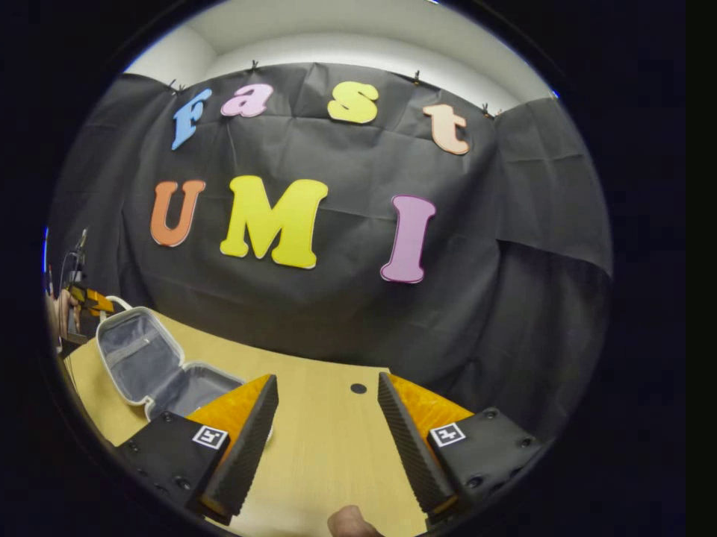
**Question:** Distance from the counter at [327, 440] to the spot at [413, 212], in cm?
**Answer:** 82.7cm

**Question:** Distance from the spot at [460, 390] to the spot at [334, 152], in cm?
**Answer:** 128.6cm

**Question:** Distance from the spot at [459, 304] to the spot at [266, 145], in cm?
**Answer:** 98.7cm

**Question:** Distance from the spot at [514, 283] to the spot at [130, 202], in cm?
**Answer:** 174.8cm

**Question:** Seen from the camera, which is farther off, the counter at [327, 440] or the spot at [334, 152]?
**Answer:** the spot at [334, 152]

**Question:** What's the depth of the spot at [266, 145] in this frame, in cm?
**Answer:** 73.1cm

